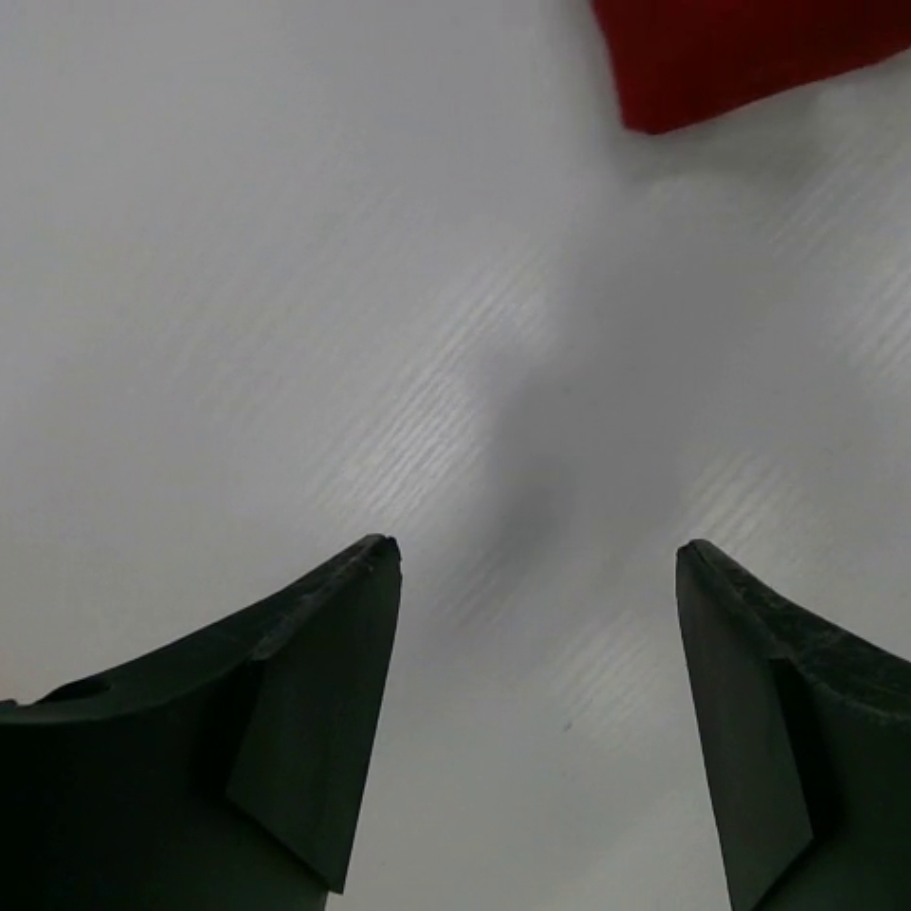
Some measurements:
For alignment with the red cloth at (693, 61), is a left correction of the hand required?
No.
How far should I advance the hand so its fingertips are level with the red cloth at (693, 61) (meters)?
0.102
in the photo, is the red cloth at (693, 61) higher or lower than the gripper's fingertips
Higher.
